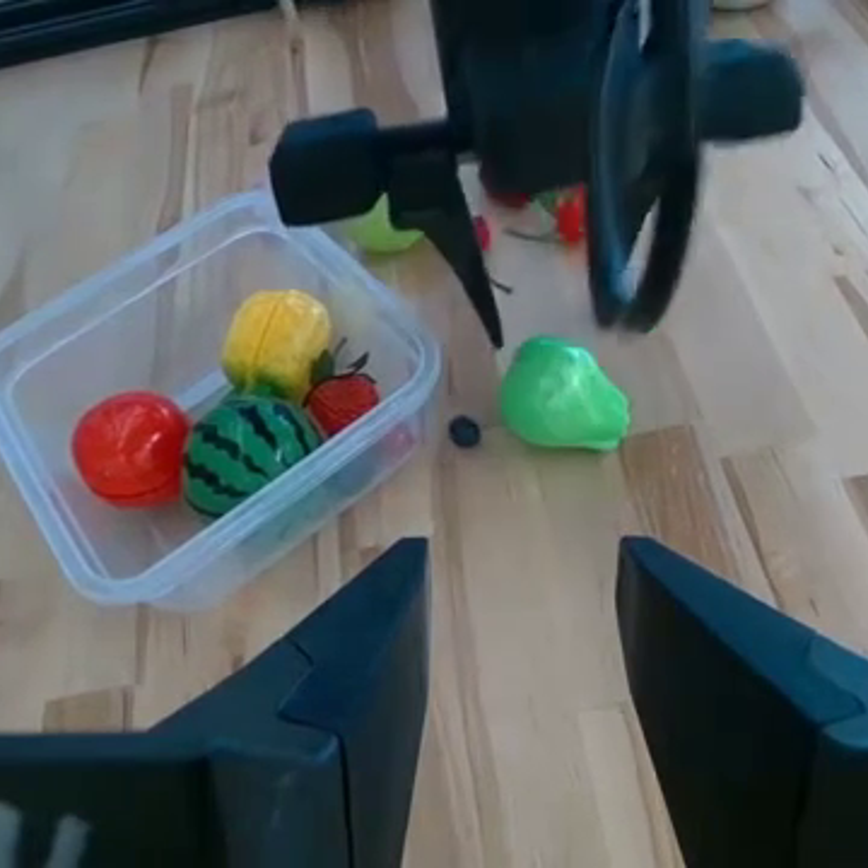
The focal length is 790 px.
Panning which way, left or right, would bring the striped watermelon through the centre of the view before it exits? left
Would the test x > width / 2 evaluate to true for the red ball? no
